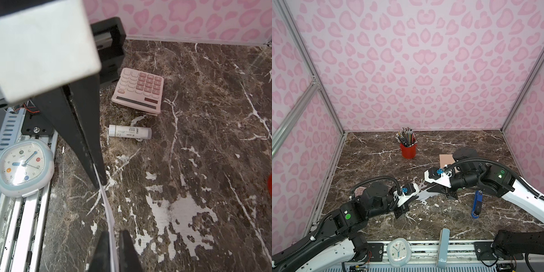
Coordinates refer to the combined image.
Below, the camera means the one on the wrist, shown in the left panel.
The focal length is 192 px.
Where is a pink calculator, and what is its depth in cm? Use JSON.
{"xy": [139, 89], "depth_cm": 49.3}
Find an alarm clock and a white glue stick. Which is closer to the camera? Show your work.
Alarm clock: pixel (25, 170), depth ≈ 36.8 cm
White glue stick: pixel (129, 131), depth ≈ 43.0 cm
Compare the depths: 36.8 < 43.0
Answer: alarm clock
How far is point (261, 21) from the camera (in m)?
0.66
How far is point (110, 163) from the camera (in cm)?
41.5
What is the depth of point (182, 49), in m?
0.61
